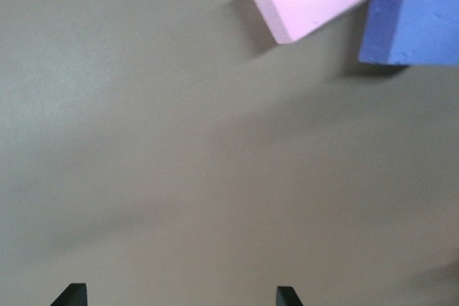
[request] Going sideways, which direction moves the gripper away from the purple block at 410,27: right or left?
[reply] left
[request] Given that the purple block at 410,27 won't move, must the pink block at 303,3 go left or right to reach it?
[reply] right
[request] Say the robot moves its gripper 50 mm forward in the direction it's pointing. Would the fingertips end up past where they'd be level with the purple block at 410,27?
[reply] no
